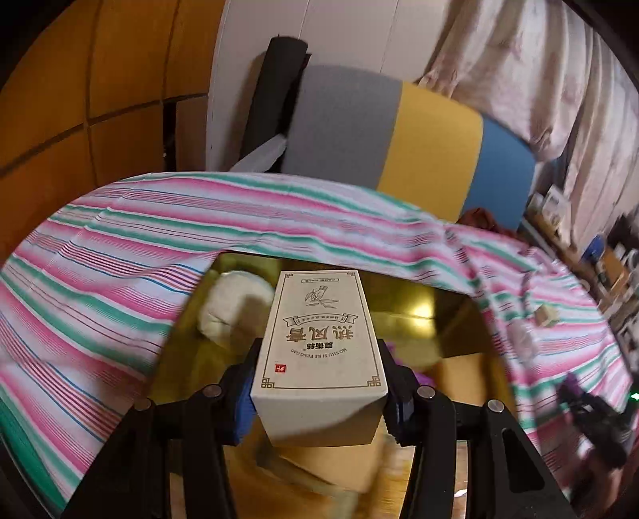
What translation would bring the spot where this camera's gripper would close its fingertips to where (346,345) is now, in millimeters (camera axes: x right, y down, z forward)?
(13, -7, -30)

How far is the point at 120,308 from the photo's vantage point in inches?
7.66

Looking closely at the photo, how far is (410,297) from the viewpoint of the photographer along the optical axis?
244 mm

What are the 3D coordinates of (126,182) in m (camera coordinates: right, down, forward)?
(-0.430, -0.218, 0.394)

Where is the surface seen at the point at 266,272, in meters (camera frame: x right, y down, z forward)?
(-0.049, -0.007, 0.234)

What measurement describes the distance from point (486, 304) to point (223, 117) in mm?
1325

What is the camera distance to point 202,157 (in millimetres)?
1088

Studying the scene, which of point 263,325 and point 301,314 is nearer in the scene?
point 301,314

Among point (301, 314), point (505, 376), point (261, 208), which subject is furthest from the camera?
point (261, 208)

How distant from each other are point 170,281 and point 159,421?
8.21 inches

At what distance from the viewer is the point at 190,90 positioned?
2.371 ft

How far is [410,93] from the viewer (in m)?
0.679

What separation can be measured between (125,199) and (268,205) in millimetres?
291

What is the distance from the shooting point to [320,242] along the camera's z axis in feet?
1.073

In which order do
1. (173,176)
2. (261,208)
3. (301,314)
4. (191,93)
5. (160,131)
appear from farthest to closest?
(191,93) → (160,131) → (173,176) → (261,208) → (301,314)

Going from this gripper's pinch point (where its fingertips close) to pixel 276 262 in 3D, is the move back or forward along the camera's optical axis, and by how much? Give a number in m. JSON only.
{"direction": "forward", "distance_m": 0.098}

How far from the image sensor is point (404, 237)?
37.9 centimetres

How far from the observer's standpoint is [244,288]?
207mm

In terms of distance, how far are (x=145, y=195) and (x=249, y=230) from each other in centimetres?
25.0

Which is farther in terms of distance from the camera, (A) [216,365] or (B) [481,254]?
(B) [481,254]

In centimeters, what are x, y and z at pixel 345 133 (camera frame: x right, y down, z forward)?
(10.3, -53.1, 78.0)

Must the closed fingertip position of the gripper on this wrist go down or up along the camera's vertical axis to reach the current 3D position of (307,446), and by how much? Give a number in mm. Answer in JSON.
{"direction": "down", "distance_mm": 49}

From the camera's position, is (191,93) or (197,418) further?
(191,93)

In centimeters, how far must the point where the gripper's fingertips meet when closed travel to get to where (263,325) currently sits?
8.1

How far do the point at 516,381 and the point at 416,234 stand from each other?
0.275 meters

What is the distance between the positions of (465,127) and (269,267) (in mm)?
991

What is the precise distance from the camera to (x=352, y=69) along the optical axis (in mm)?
664
